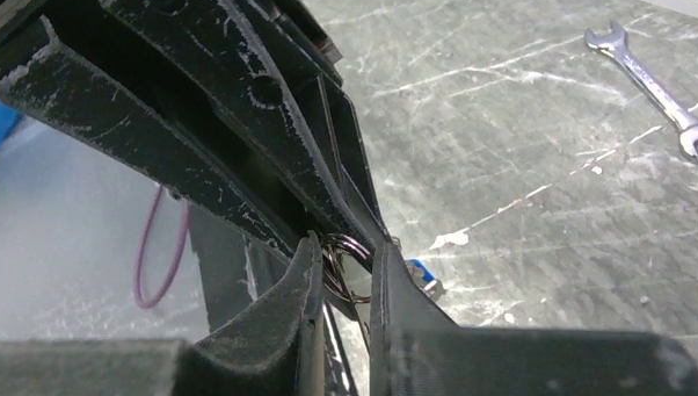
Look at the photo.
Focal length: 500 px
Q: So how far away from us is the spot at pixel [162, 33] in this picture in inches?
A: I'd say 4.6 inches.
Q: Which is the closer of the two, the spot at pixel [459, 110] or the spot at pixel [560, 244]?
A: It's the spot at pixel [560, 244].
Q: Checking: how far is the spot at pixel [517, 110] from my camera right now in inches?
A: Looks like 18.2 inches.
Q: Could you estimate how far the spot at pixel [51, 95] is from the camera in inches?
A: 4.7 inches, roughly.
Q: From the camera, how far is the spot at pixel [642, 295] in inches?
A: The spot at pixel [642, 295] sits about 13.6 inches away.
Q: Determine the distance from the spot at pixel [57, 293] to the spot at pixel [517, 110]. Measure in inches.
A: My estimate is 22.0 inches.
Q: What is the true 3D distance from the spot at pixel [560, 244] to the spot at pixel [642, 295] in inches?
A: Somewhere around 2.7 inches.
